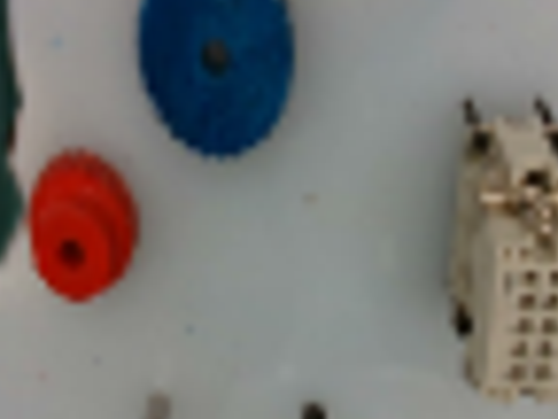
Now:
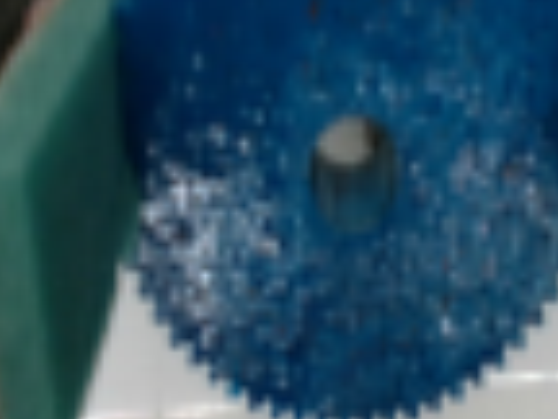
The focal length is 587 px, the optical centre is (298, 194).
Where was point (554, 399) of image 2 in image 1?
out of view
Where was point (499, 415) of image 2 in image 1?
out of view
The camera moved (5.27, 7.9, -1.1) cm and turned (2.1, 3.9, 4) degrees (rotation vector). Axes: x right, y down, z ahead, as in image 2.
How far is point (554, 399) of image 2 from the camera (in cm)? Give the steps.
Same point in image 1: out of view, so can't triangulate
Depth: about 35.0 cm
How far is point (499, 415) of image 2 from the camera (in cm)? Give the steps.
Same point in image 1: out of view, so can't triangulate
Depth: about 34.8 cm
